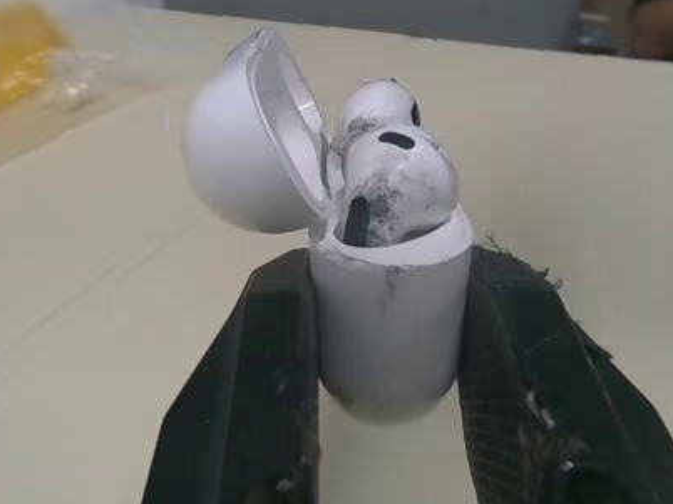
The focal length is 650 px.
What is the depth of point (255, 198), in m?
0.078
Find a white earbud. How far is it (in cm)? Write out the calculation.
Pixel: (399, 198)
Edge pixels: (345, 185), (456, 185)
Size in the image = 456 - 345 = 111 px
Physical size ≈ 1.4 cm
Distance = focal length · physical size / size in the image = 650 · 1.4 / 111 = 8.2 cm
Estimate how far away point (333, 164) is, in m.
0.082
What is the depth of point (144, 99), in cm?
51.3
